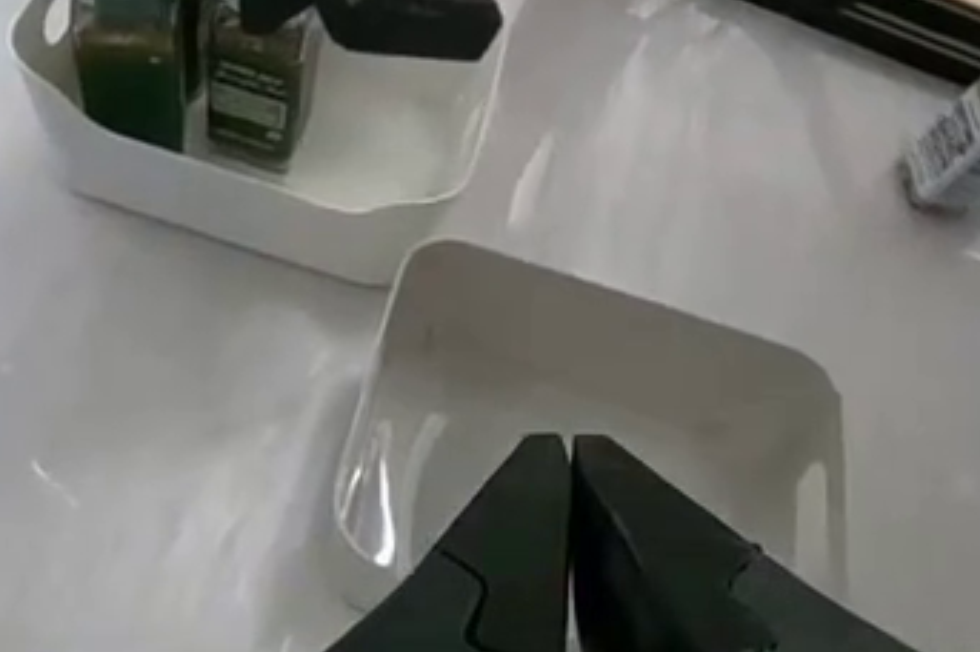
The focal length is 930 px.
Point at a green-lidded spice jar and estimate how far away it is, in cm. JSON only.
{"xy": [264, 67], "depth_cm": 39.5}
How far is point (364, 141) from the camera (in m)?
0.485
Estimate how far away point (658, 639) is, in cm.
6.9
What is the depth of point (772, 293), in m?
0.518
